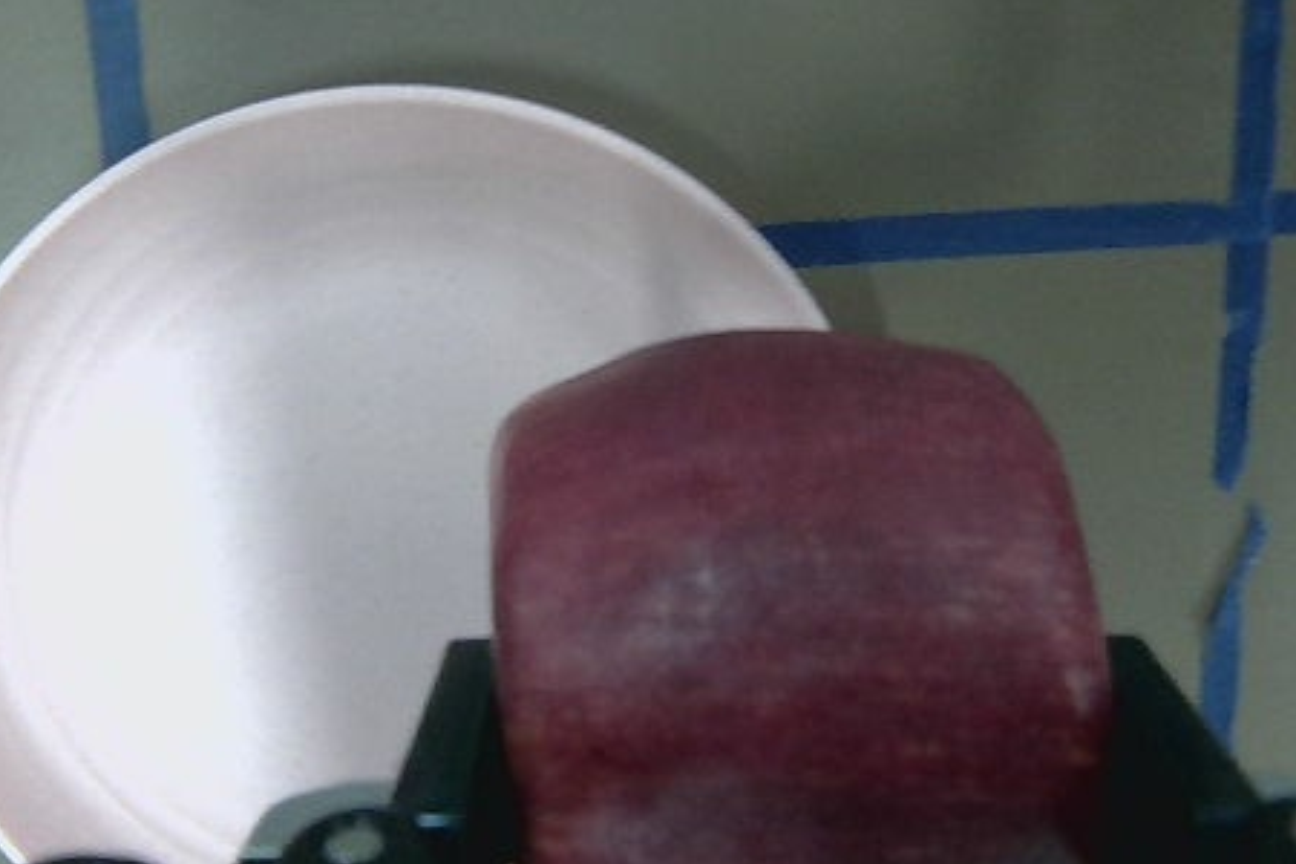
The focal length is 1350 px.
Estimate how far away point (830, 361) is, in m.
0.149
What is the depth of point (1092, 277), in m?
0.298
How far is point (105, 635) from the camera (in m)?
0.285
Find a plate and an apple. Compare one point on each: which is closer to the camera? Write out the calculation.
Plate: pixel (191, 514), depth ≈ 28.3 cm
Apple: pixel (804, 669), depth ≈ 12.7 cm
Depths: 12.7 < 28.3
Closer to the camera: apple
